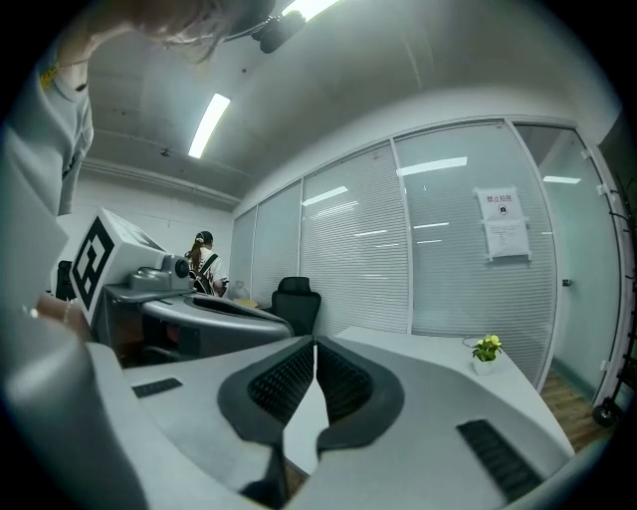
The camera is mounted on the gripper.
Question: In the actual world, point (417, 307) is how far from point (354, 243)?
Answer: 0.67 meters

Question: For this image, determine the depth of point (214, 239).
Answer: 2.65 meters

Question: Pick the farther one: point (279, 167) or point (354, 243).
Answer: point (279, 167)

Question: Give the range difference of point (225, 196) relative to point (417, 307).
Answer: 1.63 meters

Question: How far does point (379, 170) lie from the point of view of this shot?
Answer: 1.14 meters

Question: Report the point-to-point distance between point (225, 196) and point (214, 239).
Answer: 0.87 meters

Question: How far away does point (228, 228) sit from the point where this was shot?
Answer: 2.86 meters

